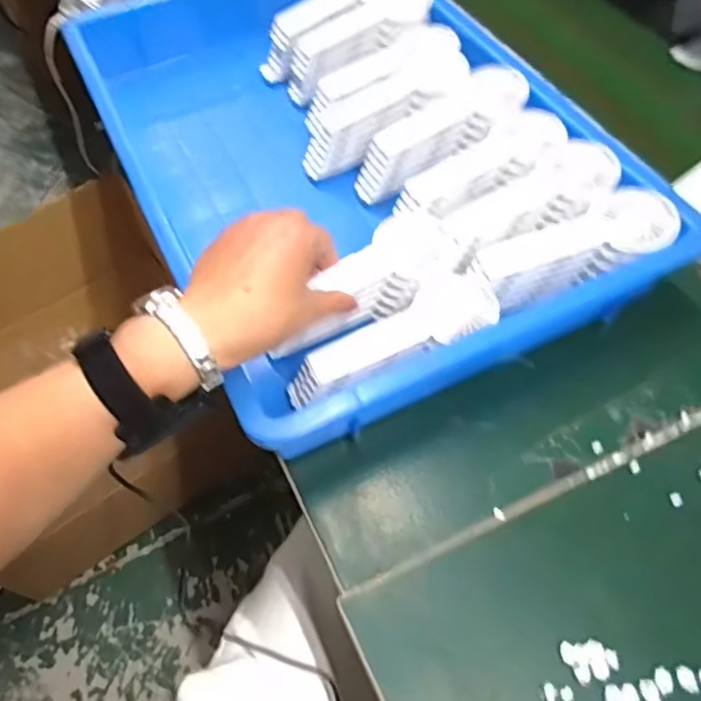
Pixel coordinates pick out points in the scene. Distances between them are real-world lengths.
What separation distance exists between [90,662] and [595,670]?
0.978m

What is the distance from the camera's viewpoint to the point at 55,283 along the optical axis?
3.901 feet

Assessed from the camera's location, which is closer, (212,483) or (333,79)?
(333,79)

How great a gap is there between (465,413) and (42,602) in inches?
39.31

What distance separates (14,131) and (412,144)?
184.2 cm

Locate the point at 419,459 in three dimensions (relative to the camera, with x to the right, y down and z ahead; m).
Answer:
(0.051, 0.081, 0.450)

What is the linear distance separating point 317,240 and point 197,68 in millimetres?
412

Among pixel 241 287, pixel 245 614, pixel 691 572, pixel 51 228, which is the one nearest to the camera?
pixel 241 287

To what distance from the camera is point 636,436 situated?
0.452 meters

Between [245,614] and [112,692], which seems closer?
[245,614]

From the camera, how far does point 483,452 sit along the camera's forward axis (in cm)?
44.3

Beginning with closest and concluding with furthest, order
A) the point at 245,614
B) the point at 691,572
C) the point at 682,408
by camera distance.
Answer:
the point at 691,572, the point at 682,408, the point at 245,614

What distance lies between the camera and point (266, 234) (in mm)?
364

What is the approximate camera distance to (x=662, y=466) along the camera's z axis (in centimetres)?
44.1

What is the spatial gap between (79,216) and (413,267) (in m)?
0.851

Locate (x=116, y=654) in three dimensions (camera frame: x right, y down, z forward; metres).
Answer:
(-0.421, 0.546, 1.042)

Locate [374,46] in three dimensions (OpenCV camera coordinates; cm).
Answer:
(2.3, -30.8, 61.4)

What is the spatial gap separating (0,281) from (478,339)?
105.5 cm

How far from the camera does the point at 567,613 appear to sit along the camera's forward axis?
383mm

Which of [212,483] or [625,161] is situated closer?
[625,161]

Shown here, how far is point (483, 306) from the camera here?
452 mm

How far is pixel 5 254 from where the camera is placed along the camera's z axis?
1114mm

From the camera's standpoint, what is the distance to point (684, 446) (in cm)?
44.9
